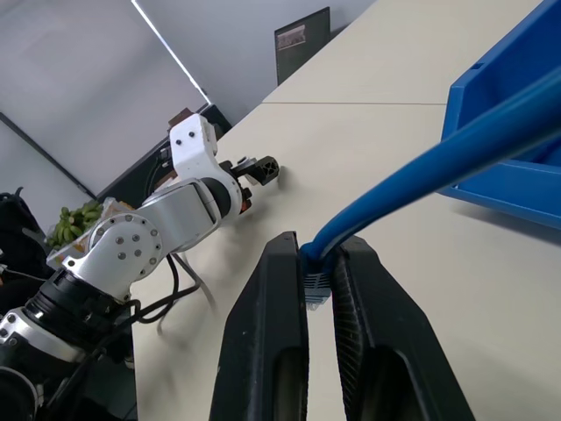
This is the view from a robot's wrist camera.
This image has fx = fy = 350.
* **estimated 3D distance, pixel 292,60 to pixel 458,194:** 88.8cm.
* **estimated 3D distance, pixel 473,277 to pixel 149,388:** 26.7cm.
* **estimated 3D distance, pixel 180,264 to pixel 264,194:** 13.0cm.
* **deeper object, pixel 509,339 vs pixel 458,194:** Pixel 458,194.
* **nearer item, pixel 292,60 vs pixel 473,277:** Pixel 473,277.
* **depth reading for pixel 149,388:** 29.4cm.
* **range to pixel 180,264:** 40.8cm.
